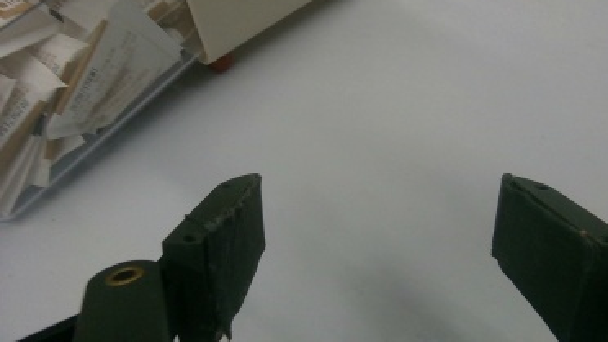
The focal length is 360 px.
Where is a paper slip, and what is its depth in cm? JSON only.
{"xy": [136, 53], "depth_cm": 15.7}
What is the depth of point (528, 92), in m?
0.203
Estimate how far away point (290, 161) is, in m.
0.173
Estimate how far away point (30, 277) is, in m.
0.139
